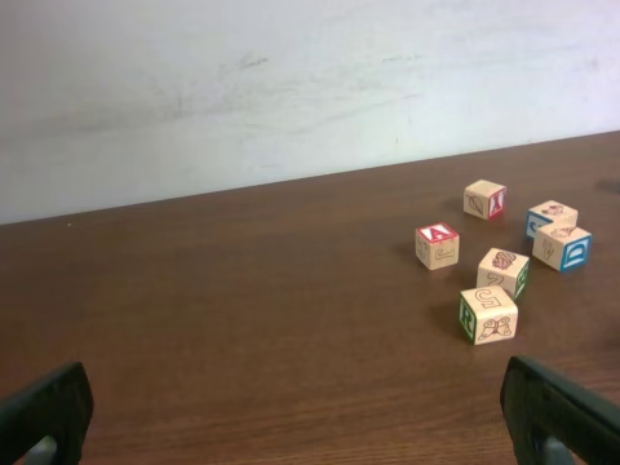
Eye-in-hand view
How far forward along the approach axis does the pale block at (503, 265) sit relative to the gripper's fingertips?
roughly 22.2 centimeters

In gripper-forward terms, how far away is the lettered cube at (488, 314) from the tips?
roughly 17.1 centimeters

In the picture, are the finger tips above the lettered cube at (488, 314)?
no

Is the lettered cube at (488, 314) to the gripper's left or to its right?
right

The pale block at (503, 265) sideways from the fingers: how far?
right 16.5 centimeters

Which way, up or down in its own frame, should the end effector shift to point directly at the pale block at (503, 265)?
down

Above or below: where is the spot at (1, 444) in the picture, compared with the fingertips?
below

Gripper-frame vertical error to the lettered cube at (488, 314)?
down 11.0 centimeters

